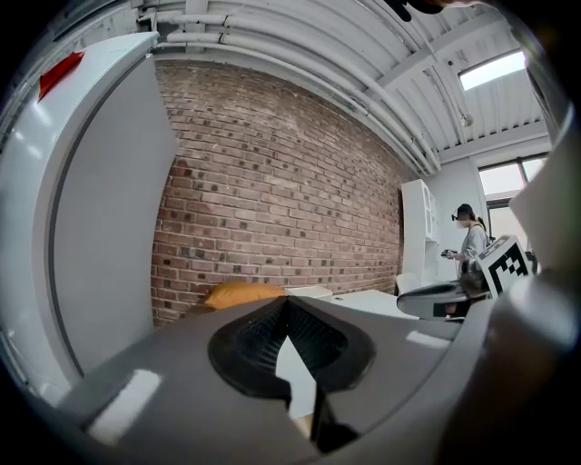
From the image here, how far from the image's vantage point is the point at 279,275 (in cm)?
78.3

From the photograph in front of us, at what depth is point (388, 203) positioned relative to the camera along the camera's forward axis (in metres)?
1.337

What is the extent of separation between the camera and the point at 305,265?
85.7cm

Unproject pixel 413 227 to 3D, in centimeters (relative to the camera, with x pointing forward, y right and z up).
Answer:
(124.9, 142.4, 4.0)

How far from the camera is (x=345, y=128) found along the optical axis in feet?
3.766

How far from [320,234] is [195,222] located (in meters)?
0.747

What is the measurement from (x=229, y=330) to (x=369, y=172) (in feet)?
5.249

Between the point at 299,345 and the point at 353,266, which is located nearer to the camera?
the point at 299,345

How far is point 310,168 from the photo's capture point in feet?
3.017

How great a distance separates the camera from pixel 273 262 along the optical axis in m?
0.774

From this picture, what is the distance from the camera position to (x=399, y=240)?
141.8 cm

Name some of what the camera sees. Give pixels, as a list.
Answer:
- distant person (471,244)

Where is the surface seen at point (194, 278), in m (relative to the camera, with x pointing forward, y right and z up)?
(0.600, -0.477, -0.241)

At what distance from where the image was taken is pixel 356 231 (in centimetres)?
107.0

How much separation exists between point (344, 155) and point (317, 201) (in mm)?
577

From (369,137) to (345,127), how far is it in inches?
17.02

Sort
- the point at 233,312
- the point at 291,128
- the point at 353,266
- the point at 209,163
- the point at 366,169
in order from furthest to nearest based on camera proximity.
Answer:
1. the point at 366,169
2. the point at 353,266
3. the point at 291,128
4. the point at 209,163
5. the point at 233,312

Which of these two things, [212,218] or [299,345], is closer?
[299,345]
